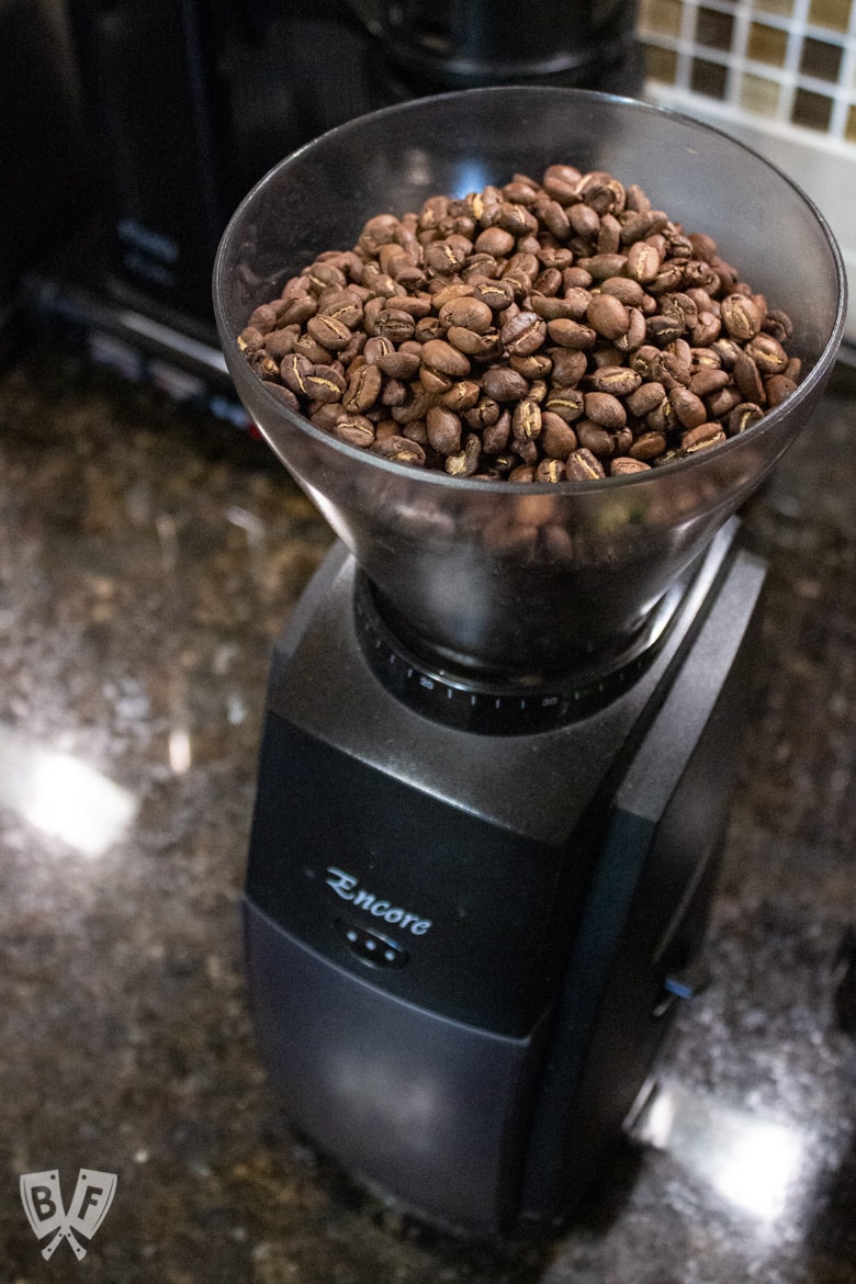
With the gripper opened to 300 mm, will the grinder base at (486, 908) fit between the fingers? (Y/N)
Y
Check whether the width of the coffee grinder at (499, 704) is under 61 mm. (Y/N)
N
